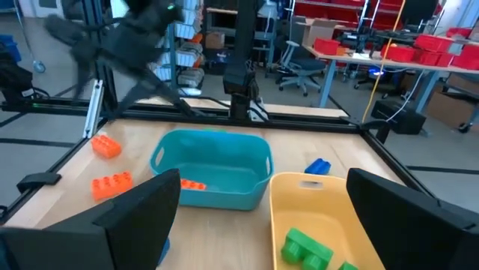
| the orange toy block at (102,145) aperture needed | 4.1 centimetres. |
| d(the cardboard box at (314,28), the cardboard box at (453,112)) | 208.2 centimetres. |
